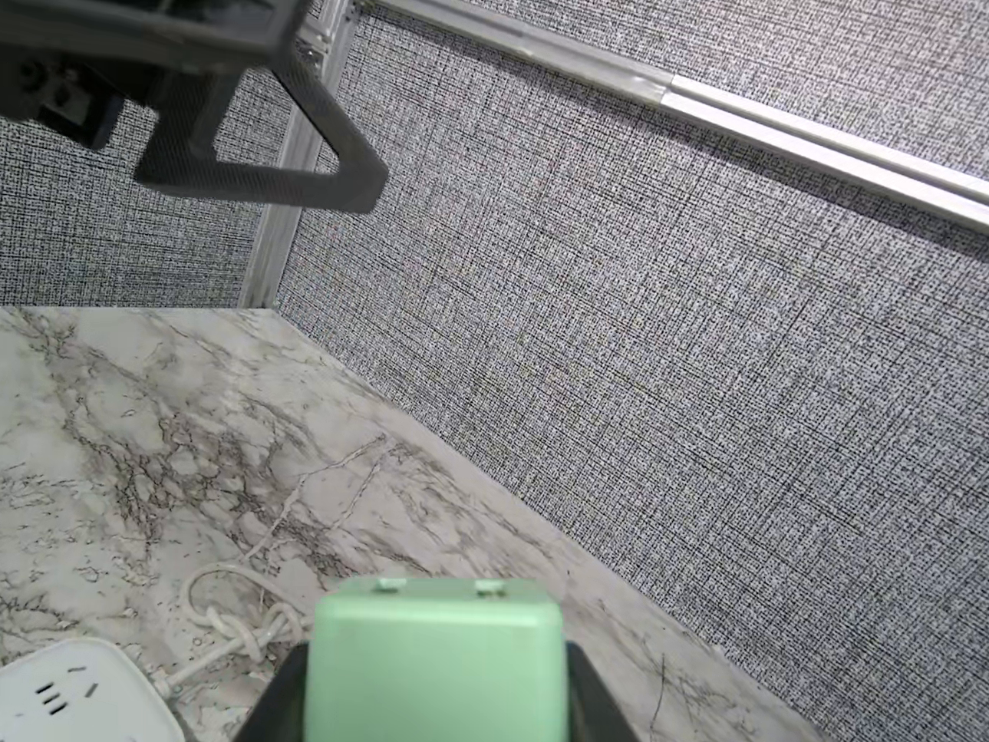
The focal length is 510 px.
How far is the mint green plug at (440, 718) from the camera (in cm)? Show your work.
Real size: about 3.7 cm
Opposite edges: (304, 718), (567, 718)
Size in the image = 567 - 304 = 263 px
Distance = focal length * real size / size in the image = 510 * 3.7 / 263 = 7.2 cm
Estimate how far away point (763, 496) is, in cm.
53.7
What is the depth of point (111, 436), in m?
0.471
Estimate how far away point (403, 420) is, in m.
0.733
